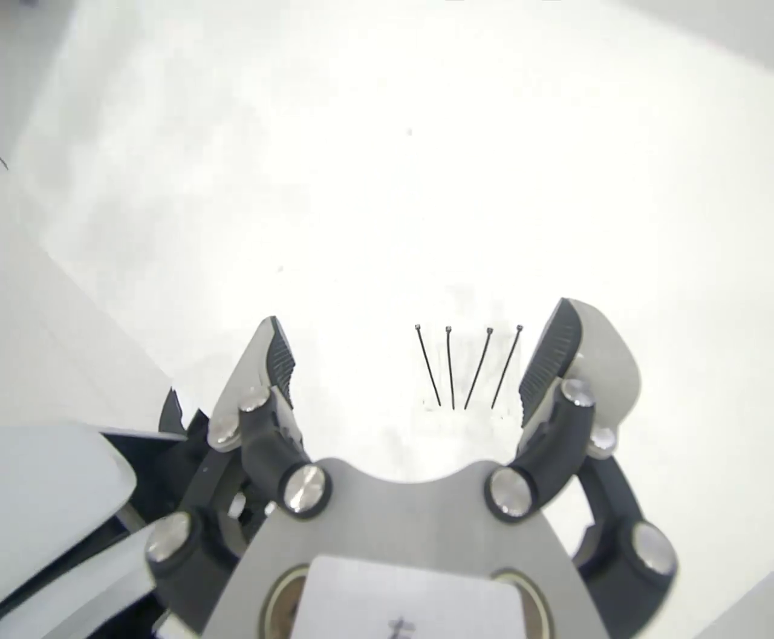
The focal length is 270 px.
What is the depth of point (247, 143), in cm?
32.3
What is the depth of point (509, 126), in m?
0.26
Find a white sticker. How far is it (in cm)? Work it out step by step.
Pixel: (351, 598)
Opposite edges: (302, 597), (519, 597)
Size in pixels = 519 − 302 = 217 px
Actual size ≈ 3.5 cm
Distance = focal length × actual size / size in pixels = 270 × 3.5 / 217 = 4.4 cm
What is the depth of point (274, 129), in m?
0.31
